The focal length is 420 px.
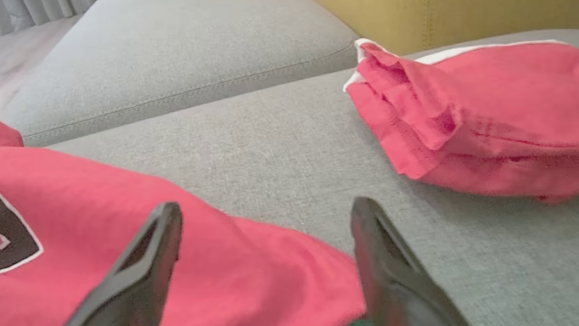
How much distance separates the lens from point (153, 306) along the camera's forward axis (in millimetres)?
82

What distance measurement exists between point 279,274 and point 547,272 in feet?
0.353

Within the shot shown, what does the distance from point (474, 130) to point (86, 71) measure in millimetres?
570

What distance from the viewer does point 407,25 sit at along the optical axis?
0.553 meters

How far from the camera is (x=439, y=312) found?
73 mm

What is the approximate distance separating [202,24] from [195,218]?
546 millimetres

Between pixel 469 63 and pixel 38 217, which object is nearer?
pixel 38 217

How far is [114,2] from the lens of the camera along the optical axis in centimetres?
107.5

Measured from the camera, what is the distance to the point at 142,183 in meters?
0.201

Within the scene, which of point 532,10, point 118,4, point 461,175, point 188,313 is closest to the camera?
point 188,313

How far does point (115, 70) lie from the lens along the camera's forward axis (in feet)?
1.903

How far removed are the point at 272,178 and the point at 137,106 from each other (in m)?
0.349

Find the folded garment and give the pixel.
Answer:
(548,120)

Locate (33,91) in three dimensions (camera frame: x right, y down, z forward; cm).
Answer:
(-37.2, -10.5, 58.9)

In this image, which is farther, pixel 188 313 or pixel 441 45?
pixel 441 45

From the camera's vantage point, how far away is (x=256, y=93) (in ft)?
1.280

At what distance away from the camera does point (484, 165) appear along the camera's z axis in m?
0.185

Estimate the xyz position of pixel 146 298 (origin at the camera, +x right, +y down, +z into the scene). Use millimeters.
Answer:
(-28, 27, 80)
